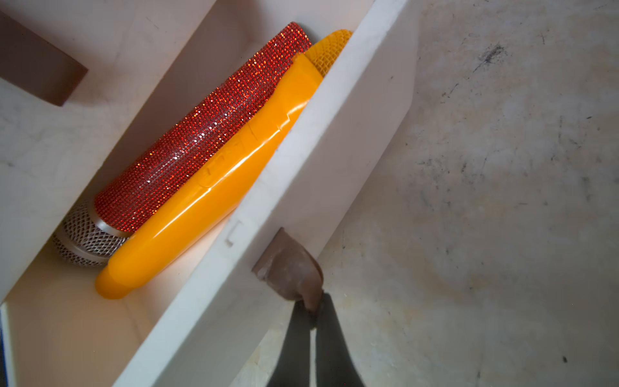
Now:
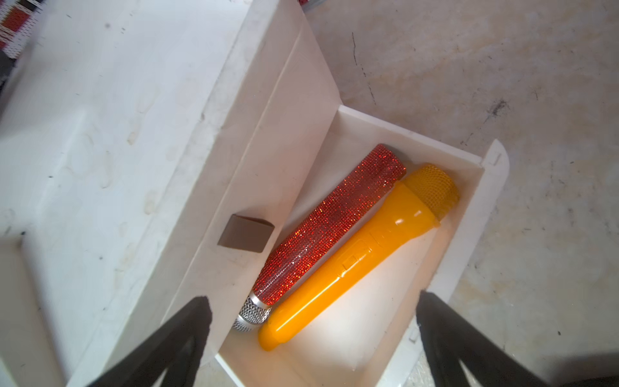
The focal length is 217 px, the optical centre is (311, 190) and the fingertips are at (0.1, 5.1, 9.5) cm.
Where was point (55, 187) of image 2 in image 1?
out of view
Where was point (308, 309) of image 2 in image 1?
[165, 236]
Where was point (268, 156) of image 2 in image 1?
out of view
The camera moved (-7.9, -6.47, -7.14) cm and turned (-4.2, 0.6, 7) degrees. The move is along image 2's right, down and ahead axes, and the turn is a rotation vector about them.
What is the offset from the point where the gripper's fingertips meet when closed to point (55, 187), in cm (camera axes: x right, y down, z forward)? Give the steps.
Same point in image 1: out of view, so can't triangulate
Estimated depth ≈ 17.5 cm
Right of the camera = (x − centre x) × depth ÷ focal length = (55 − 311) × 17.5 ÷ 217 = -20.6 cm
Down from the camera = (y − centre y) × depth ÷ focal length = (187 − 190) × 17.5 ÷ 217 = -0.2 cm
From the fingertips = (right, down, depth) − fingertips = (-20.6, -0.2, 17.5) − (0.1, 5.1, 9.5) = (-20.7, -5.3, 8.0) cm
Is that point where the fingertips would close? no
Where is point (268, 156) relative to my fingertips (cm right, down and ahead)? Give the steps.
Same point in image 1: out of view, so can't triangulate
Estimated depth ≈ 14.4 cm
Right of the camera ≈ -2.8 cm
Down from the camera ≈ -2.1 cm
From the fingertips = (right, down, depth) − fingertips = (-2.8, -2.1, 14.4) − (0.1, 5.1, 9.5) = (-2.9, -7.2, 4.9) cm
Is that point where the fingertips would close? no
